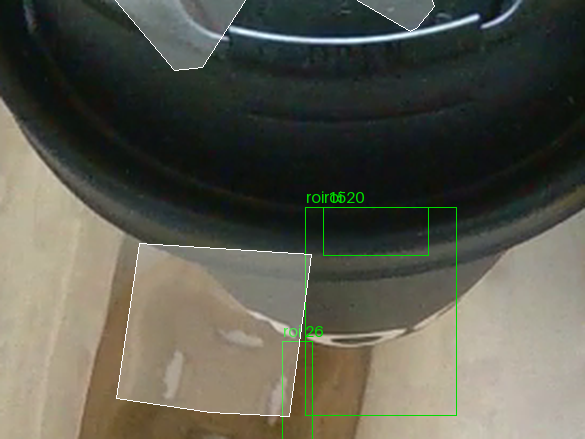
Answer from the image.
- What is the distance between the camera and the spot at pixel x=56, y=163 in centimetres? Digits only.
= 8.9
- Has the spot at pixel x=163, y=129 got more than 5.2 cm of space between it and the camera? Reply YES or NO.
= YES
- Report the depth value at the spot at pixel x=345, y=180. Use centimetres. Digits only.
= 8.5
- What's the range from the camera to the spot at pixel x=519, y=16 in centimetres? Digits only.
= 7.2
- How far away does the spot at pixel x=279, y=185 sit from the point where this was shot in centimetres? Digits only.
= 8.7
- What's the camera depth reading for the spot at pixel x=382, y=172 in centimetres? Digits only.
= 8.4
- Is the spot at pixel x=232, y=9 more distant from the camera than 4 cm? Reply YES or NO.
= YES
